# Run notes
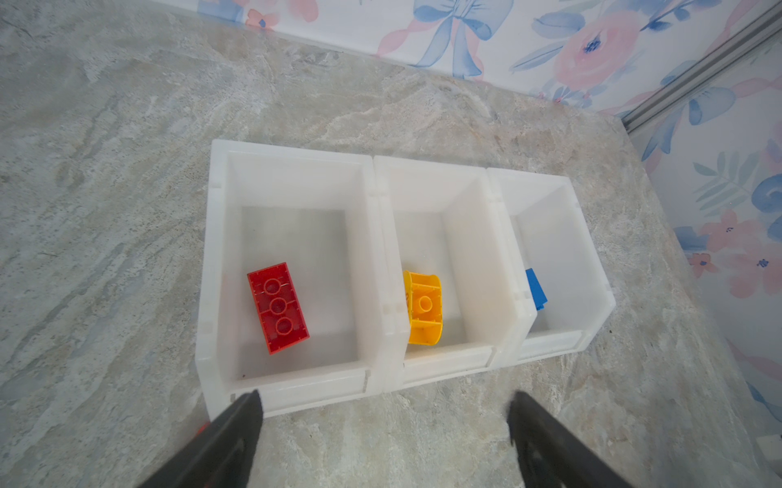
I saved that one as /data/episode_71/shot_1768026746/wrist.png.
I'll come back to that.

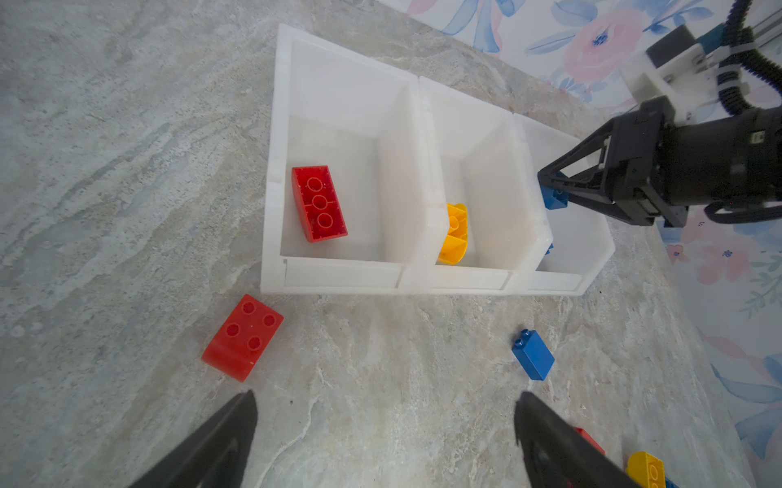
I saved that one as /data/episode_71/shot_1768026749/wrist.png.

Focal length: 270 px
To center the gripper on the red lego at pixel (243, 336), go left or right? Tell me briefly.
Left, that's it.
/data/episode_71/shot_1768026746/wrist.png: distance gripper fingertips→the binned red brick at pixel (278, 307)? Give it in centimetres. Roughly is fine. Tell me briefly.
The gap is 16 cm.
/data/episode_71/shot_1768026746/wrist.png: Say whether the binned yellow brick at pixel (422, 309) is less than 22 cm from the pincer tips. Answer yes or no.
yes
